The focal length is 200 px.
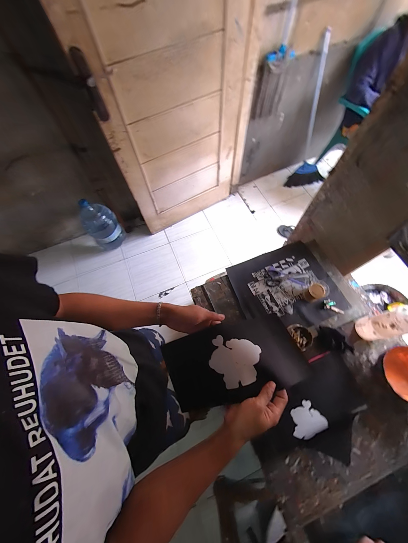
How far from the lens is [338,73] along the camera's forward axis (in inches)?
51.38

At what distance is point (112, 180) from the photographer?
1.245 m

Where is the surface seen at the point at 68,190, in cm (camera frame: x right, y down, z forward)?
(-87.4, -52.5, 128.2)

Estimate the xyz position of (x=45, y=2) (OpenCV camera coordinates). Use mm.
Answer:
(-440, -748, 552)

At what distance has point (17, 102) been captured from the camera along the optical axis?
0.850m

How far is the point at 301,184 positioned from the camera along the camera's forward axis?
1922mm

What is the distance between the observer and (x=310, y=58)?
3.881ft

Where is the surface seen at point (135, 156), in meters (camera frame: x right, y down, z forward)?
(-0.380, -0.635, 1.101)

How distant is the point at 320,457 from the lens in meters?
0.627

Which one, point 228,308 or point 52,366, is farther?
point 228,308

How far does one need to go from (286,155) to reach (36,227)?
2.144 m

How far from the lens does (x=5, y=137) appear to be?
3.246 ft

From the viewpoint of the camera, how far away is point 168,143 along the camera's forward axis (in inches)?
44.94

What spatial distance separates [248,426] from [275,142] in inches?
77.28

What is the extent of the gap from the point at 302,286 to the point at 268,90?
124.0cm

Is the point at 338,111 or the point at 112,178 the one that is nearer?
the point at 112,178

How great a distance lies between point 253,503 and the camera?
1.013 meters

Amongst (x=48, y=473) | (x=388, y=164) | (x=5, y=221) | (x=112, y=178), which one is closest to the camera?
(x=48, y=473)

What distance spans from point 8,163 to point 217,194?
4.436 ft

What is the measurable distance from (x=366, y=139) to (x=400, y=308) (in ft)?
1.777

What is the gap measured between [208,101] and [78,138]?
71.2 cm

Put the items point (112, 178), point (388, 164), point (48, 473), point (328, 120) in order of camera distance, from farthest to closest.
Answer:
point (328, 120), point (112, 178), point (388, 164), point (48, 473)

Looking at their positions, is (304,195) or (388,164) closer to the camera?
(388,164)
